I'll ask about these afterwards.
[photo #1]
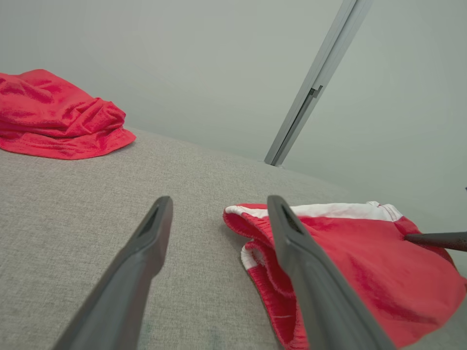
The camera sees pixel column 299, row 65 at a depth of 61.3 centimeters.
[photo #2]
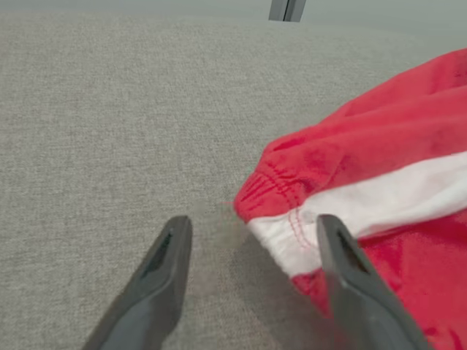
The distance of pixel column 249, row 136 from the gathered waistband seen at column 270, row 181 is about 9.0 centimeters.
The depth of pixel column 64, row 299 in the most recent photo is 13.4 centimeters.
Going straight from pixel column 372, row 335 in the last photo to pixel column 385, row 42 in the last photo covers 35.7 centimeters.
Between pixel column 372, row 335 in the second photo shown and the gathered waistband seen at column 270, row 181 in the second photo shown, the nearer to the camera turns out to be pixel column 372, row 335 in the second photo shown.
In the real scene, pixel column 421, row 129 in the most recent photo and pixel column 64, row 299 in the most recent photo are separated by 14.7 centimeters, point to point.
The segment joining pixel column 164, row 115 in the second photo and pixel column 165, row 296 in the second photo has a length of 14.4 centimeters.
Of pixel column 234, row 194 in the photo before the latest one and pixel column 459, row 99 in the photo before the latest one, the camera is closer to pixel column 234, row 194 in the photo before the latest one.
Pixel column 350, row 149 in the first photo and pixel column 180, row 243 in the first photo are 71.4 centimeters apart.
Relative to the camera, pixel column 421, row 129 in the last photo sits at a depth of 13.7 centimeters.
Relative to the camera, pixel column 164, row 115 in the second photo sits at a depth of 21.0 centimeters.
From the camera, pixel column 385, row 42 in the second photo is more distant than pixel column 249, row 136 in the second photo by 15.2 centimeters.
